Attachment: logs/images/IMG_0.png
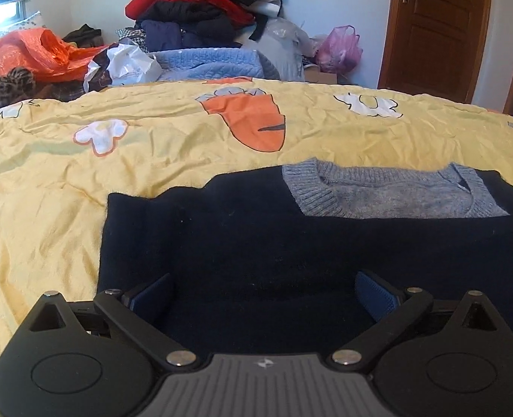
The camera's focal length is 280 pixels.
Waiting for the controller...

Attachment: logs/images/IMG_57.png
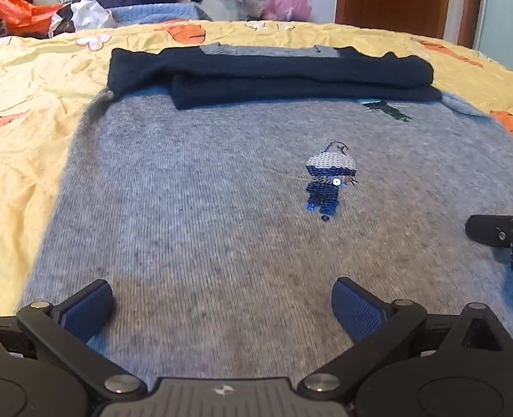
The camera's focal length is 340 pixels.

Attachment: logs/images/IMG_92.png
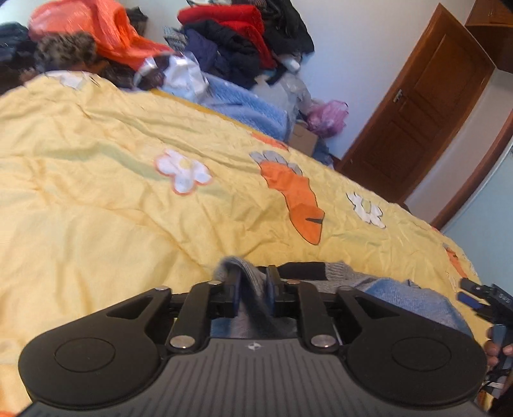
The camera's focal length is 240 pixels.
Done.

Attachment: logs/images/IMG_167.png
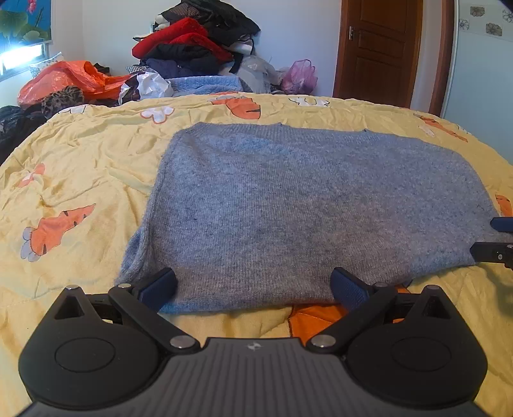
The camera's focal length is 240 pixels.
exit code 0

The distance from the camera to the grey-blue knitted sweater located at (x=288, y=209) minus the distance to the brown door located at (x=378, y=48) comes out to -1.488 metres.
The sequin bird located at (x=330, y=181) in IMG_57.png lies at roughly 0.213 metres from the camera.
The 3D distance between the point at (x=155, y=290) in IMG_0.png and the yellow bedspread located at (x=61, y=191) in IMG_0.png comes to 0.151 metres.
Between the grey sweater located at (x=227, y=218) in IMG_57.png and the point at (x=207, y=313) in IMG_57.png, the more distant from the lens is the grey sweater located at (x=227, y=218) in IMG_57.png.
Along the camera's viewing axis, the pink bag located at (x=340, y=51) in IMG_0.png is 1.523 metres out.
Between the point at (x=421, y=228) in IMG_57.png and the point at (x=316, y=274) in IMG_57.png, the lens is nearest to the point at (x=316, y=274) in IMG_57.png.
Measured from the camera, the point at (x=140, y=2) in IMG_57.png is 1.356 metres away.
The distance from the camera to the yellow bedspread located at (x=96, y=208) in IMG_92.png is 0.170 metres.
